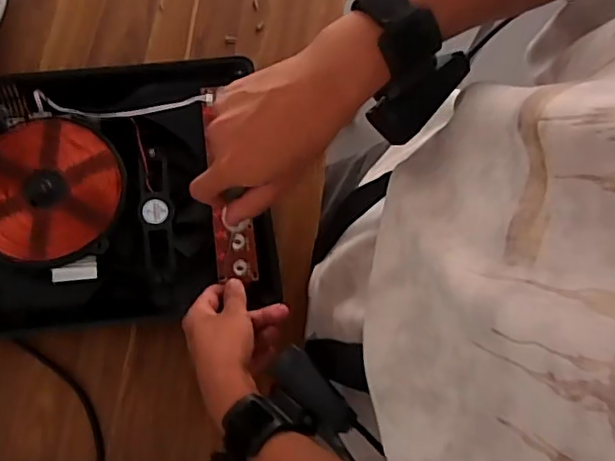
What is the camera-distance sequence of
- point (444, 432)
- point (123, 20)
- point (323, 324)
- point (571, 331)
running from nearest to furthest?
point (571, 331) < point (444, 432) < point (323, 324) < point (123, 20)

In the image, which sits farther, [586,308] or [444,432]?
[444,432]

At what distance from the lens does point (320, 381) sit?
44.2 centimetres

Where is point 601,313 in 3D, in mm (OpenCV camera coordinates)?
(109, 31, 240)

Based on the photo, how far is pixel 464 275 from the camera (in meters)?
0.305

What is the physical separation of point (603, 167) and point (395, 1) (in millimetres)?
165

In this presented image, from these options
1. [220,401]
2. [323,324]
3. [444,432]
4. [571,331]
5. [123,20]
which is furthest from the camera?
[123,20]

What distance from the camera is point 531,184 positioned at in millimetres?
295

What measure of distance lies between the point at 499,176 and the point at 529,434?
0.126 m

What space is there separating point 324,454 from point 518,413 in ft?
0.558

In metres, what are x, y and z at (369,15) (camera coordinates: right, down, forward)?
(0.036, -0.132, 0.360)

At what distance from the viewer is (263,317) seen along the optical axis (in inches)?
21.26

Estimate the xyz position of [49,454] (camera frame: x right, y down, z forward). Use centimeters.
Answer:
(-25.2, 21.8, 53.5)

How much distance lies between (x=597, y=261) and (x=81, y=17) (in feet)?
2.095

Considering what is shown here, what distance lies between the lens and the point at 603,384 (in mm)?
227

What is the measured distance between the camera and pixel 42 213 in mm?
544

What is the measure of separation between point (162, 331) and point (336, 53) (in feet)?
1.127

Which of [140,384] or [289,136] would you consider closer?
[289,136]

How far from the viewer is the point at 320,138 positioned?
14.68 inches

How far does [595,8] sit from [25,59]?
574mm

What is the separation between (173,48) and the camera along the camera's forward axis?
0.667 meters

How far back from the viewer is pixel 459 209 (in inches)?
13.44

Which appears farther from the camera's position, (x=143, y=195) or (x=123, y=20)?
(x=123, y=20)
